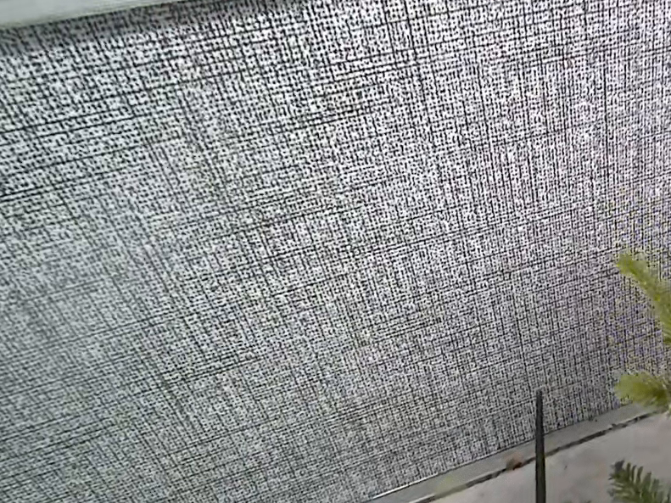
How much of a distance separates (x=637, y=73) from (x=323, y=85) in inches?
10.08

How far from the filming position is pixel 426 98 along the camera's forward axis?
45.2cm

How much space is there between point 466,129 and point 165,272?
0.26 m

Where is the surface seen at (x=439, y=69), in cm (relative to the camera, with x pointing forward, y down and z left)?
(44.2, -13.2, -8.0)

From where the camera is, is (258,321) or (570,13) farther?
(258,321)

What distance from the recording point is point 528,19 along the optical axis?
0.42m

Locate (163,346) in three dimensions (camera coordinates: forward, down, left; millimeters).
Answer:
(546, 74, 130)

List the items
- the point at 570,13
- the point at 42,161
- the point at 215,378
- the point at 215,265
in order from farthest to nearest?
the point at 215,378
the point at 215,265
the point at 42,161
the point at 570,13

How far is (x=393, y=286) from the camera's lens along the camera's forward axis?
20.76 inches

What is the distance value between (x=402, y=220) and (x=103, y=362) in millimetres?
259

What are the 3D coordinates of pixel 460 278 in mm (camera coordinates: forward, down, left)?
(525, 24, -114)

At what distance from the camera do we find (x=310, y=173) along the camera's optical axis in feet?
1.58

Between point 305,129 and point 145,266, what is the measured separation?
159 mm

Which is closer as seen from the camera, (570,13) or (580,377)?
(570,13)

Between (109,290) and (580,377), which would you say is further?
(580,377)

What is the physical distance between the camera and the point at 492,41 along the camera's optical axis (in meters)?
0.43

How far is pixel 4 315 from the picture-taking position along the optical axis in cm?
52.3

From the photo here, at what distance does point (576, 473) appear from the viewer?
1.679 ft

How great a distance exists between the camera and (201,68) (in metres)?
0.45

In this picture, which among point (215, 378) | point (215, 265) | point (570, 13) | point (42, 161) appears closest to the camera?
point (570, 13)

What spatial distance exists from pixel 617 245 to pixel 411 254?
0.20 metres

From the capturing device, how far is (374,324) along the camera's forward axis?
54.5cm

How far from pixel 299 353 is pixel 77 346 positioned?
16.1 centimetres
